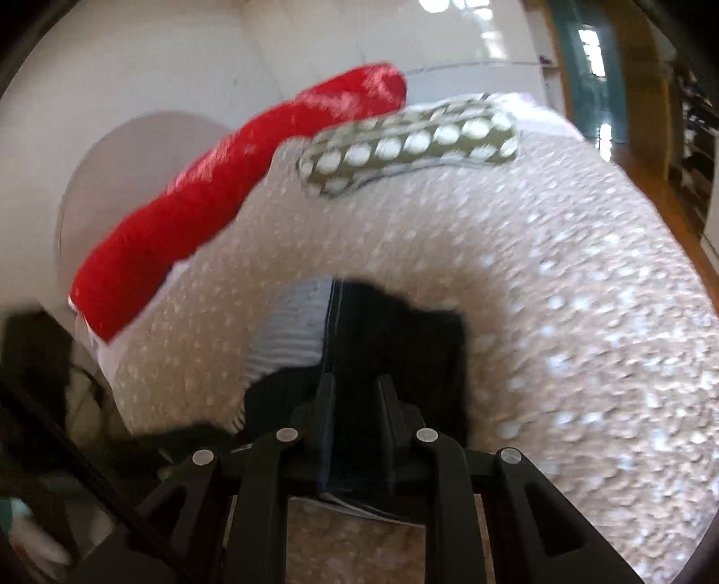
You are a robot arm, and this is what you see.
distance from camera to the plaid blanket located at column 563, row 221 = plaid blanket not found
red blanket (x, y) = column 234, row 180
